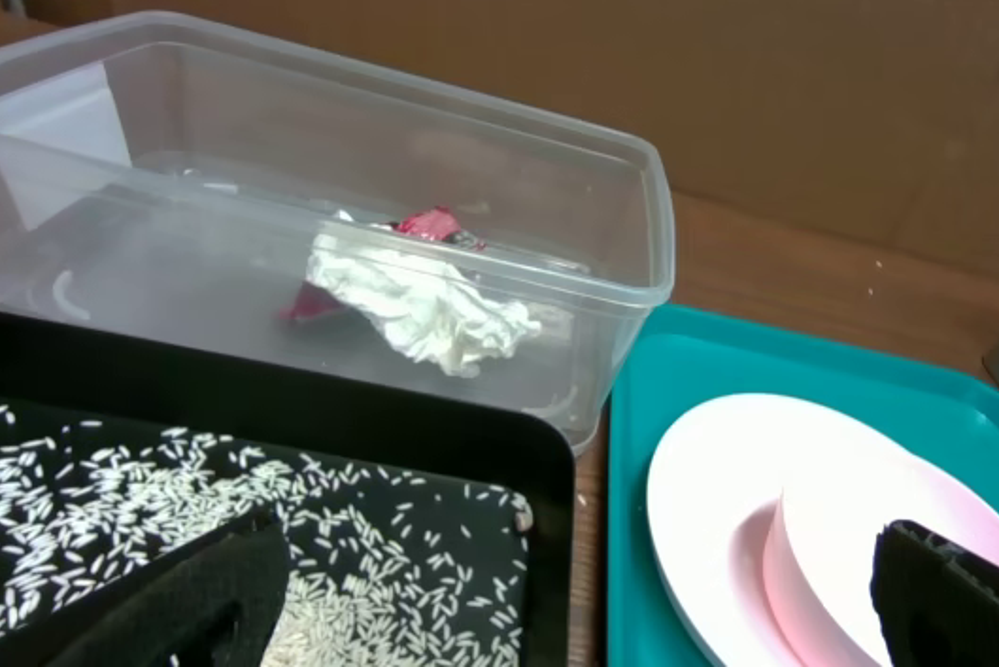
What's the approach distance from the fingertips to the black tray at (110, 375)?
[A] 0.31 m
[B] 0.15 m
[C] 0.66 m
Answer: [B] 0.15 m
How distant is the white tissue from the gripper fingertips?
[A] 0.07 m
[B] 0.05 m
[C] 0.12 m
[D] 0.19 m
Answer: [D] 0.19 m
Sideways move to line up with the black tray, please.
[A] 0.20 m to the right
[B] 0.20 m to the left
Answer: [B] 0.20 m to the left
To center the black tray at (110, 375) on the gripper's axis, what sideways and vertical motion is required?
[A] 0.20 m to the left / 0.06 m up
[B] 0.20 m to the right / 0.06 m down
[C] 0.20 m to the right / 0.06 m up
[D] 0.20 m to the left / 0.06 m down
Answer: [D] 0.20 m to the left / 0.06 m down
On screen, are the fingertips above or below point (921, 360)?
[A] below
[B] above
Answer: [A] below
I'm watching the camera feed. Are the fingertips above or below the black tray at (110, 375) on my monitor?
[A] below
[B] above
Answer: [A] below
